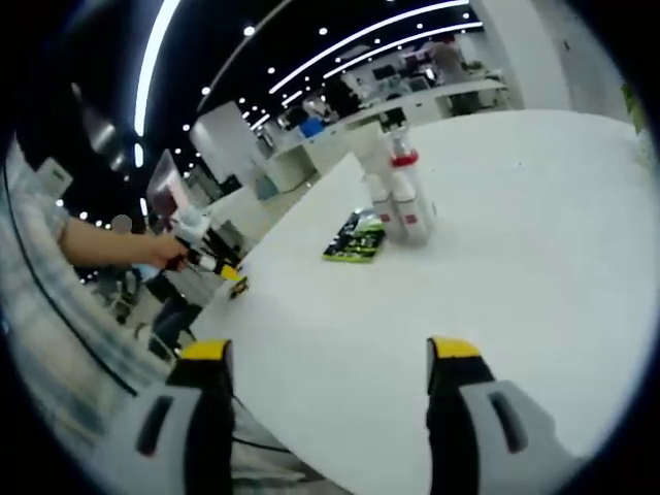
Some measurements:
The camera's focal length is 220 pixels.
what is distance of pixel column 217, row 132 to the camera 3716 millimetres
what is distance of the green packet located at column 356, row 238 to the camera 402 millimetres
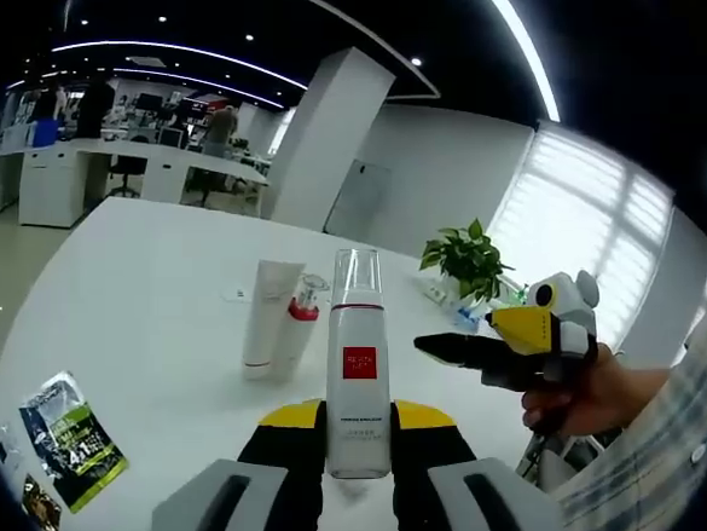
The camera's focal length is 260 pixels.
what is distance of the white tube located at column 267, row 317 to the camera 289 millimetres
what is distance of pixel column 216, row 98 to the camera 4490 millimetres
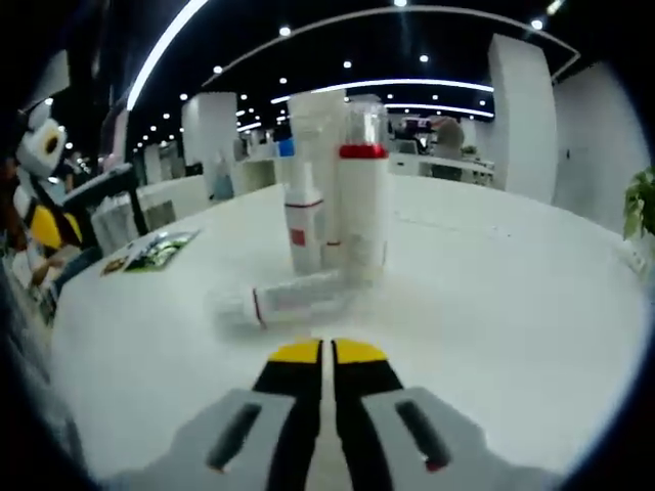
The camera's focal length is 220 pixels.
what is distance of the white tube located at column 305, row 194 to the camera 167 millimetres
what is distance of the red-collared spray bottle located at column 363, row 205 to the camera 167 millimetres
